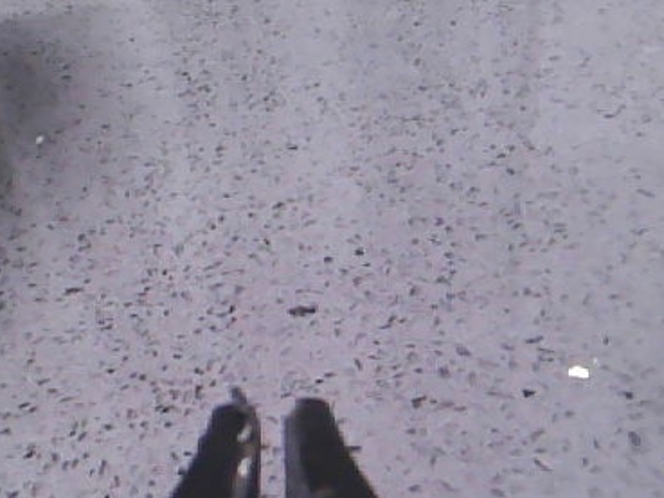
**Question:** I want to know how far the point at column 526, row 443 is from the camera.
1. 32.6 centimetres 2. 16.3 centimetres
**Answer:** 2

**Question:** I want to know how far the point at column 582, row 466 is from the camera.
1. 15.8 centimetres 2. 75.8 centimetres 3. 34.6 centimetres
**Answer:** 1

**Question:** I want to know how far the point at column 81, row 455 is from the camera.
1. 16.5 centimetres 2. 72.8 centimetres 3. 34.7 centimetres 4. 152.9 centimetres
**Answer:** 1

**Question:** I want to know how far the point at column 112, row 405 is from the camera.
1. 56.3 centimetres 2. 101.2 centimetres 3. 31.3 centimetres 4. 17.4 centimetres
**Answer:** 4

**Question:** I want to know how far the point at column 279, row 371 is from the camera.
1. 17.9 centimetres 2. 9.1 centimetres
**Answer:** 1

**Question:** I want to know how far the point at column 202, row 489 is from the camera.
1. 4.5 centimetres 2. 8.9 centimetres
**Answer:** 2

